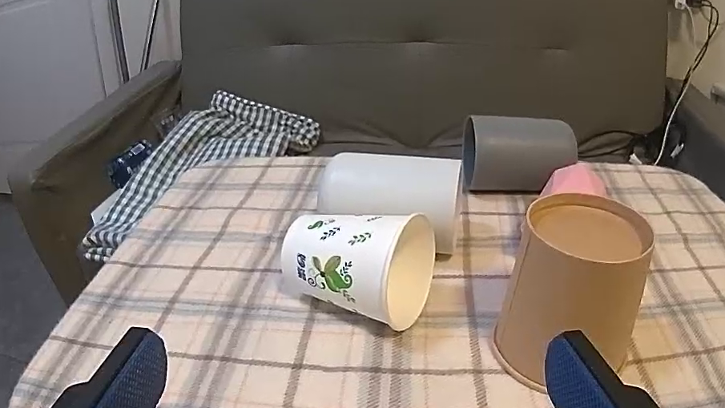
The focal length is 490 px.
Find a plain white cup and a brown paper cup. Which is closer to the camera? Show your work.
Plain white cup: pixel (389, 194), depth: about 34.2 cm
Brown paper cup: pixel (573, 284), depth: about 21.7 cm
Comparison: 21.7 < 34.2
Answer: brown paper cup
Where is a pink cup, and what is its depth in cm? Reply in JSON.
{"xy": [573, 180], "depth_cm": 34.8}
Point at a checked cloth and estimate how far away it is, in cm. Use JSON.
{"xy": [211, 146], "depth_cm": 94.7}
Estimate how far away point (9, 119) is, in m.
1.464
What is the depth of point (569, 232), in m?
0.242
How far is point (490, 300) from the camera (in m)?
0.321
